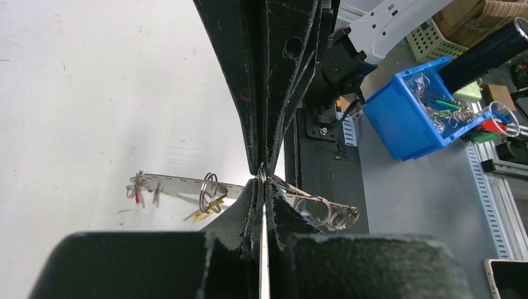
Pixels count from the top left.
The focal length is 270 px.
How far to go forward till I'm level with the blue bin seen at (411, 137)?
261 mm or so.

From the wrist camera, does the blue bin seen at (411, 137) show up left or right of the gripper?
Pretty sure it's right.

